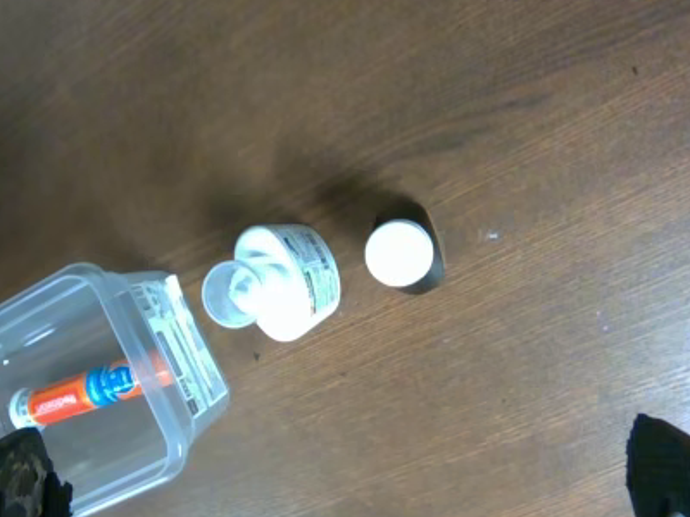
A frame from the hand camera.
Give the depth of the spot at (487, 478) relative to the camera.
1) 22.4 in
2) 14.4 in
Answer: 2) 14.4 in
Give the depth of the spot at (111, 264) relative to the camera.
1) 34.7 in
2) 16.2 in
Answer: 2) 16.2 in
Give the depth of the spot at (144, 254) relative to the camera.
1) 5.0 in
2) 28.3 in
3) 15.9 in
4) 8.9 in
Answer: 3) 15.9 in
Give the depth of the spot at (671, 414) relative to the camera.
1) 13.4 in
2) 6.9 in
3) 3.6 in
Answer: 1) 13.4 in
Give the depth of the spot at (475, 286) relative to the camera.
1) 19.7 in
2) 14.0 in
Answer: 2) 14.0 in
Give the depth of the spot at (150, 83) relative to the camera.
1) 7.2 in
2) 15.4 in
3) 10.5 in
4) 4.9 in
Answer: 2) 15.4 in
